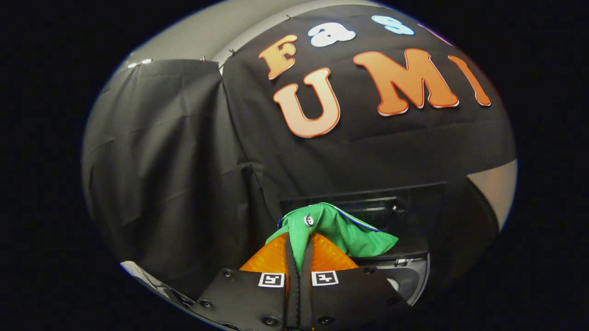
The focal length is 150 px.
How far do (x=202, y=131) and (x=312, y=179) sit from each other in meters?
0.661

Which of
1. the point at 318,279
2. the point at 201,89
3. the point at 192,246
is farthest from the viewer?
the point at 201,89

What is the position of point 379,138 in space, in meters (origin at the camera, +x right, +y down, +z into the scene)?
(0.314, -0.149, 0.512)

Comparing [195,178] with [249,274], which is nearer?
[249,274]

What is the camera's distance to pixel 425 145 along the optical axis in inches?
16.31

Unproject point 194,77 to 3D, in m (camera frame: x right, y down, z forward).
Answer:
(-0.697, -0.729, 0.626)

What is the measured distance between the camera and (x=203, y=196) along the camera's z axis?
0.634 meters

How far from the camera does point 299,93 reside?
2.014 feet

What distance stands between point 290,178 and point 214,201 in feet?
1.422

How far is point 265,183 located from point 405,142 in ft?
2.408

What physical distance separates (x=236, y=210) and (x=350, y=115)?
77.3cm

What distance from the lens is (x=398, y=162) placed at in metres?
0.502

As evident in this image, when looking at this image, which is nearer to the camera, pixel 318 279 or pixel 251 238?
pixel 318 279

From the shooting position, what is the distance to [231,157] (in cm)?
76.6

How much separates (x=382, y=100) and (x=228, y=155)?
79.3cm

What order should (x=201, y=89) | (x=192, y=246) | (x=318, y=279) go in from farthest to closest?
(x=201, y=89) → (x=192, y=246) → (x=318, y=279)

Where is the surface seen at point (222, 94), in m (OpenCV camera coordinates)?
(-0.492, -0.582, 0.772)

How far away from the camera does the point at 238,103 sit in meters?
0.783

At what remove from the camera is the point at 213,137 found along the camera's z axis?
0.722 m

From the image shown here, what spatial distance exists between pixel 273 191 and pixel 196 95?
0.831 meters

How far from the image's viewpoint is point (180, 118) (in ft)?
1.866

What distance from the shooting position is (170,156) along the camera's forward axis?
52.6 centimetres

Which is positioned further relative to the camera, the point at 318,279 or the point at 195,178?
the point at 195,178
